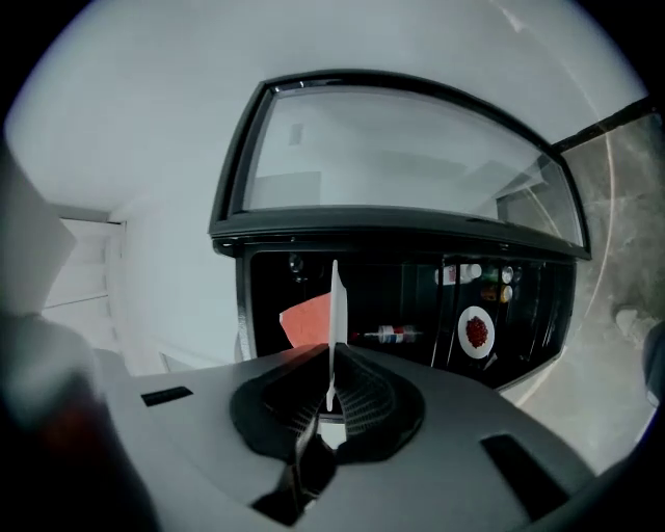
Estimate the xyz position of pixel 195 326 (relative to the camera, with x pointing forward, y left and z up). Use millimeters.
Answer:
(662, 747, -322)

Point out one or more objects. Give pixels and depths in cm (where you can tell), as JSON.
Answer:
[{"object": "glass door", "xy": [405, 156]}, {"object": "bottle", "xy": [395, 335], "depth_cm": 47.0}, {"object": "red slice", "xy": [310, 321], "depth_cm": 15.1}]

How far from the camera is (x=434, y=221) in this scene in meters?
0.16

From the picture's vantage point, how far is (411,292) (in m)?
0.51

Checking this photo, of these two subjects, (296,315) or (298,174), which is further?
(298,174)

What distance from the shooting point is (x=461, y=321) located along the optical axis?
1.306 ft

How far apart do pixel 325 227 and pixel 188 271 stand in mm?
863

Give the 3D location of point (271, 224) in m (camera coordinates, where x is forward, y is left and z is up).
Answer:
(0.172, 0.072, 0.050)

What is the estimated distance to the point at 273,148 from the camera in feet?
0.73

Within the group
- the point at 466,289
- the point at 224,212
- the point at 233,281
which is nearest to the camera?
the point at 224,212

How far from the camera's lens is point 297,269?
27.8cm

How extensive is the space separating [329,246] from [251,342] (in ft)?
0.70

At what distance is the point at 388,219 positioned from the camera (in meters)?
0.17

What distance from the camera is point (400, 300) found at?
1.682 ft

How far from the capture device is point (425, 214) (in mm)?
164

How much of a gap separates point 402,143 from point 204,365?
49.02 inches

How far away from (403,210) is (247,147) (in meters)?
0.26

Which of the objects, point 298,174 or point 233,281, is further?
point 233,281
